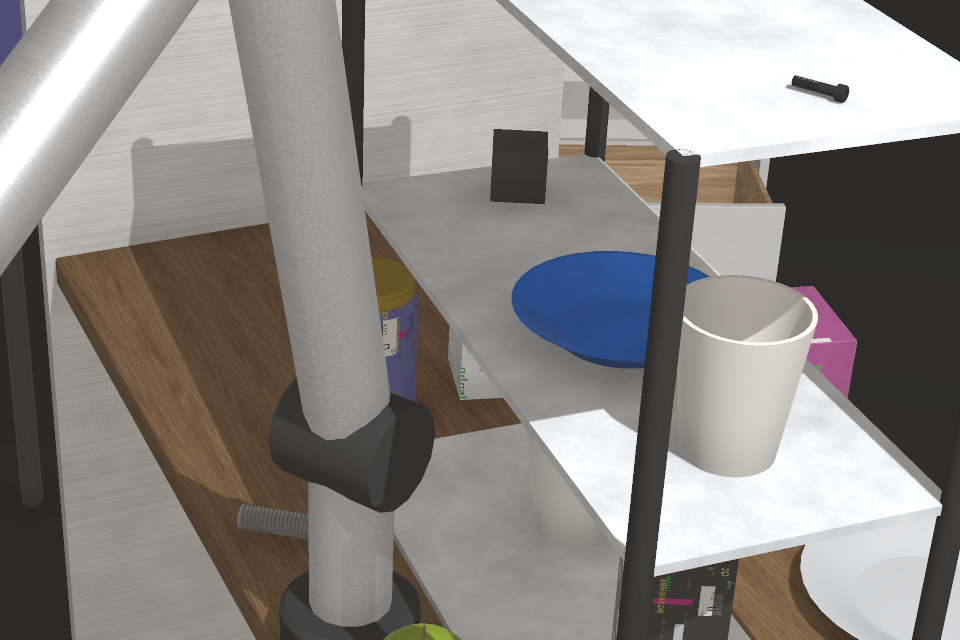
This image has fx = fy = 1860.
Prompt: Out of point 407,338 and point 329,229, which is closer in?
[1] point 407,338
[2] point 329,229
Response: 2

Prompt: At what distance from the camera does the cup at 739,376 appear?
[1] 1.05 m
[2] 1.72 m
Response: 1

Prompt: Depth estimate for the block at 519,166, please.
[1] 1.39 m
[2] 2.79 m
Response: 1

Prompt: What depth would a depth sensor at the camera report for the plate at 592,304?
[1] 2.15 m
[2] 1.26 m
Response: 2

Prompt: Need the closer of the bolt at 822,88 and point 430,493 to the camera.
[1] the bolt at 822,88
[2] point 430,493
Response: 1

